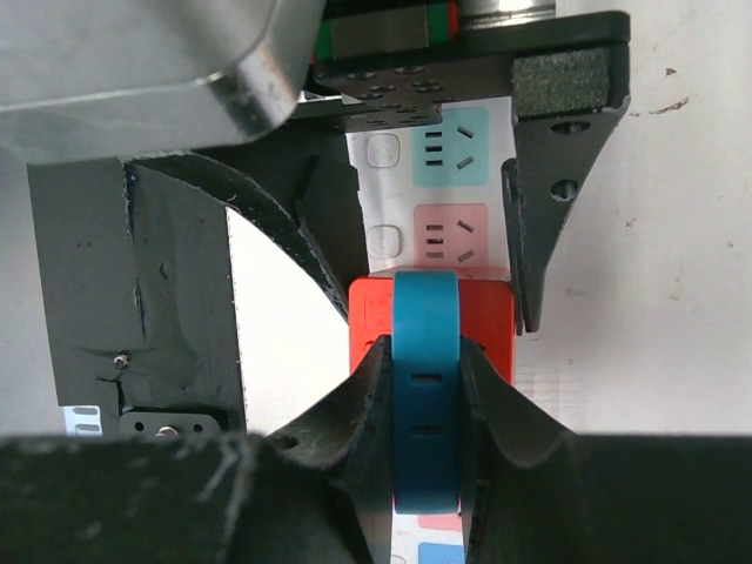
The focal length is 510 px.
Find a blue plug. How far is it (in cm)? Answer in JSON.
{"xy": [424, 341], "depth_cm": 12.4}
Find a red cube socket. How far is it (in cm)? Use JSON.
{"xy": [489, 317], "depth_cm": 17.4}
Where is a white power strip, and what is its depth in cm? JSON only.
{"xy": [381, 200], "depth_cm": 23.1}
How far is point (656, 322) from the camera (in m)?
0.248
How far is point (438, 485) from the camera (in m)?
0.124
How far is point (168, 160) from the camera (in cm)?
11.9
